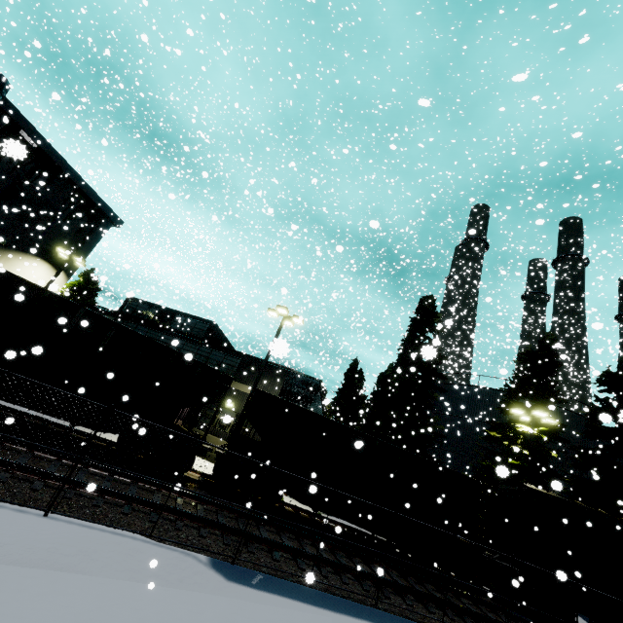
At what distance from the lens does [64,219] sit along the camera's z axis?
86.0 ft

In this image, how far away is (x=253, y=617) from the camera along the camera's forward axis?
5.15 m

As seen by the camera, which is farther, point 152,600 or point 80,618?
point 152,600

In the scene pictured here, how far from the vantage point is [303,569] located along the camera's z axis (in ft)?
27.1

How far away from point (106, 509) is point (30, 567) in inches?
97.6

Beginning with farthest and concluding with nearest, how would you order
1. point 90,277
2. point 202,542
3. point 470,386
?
point 470,386
point 90,277
point 202,542

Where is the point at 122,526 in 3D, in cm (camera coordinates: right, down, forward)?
(-415, 470, 682)

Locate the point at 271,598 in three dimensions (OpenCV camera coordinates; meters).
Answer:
(-0.92, 6.55, 7.11)

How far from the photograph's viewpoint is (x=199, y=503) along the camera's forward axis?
32.3 feet

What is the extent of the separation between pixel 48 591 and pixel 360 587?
786cm

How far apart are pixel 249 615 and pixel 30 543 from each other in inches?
148

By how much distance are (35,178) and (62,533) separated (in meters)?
28.1

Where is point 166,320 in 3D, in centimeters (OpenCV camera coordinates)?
(-1419, 91, 3058)

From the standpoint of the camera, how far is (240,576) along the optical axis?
754cm

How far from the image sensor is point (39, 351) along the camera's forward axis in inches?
189

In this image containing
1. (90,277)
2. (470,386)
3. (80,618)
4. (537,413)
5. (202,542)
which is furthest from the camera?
(470,386)

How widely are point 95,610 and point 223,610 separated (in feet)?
6.46

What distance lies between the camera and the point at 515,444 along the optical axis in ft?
66.3

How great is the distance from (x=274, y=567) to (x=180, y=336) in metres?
21.2

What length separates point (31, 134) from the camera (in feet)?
72.1

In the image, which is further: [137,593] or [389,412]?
[389,412]

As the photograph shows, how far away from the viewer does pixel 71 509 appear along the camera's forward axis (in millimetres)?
6609

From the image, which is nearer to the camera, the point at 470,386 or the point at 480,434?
the point at 480,434
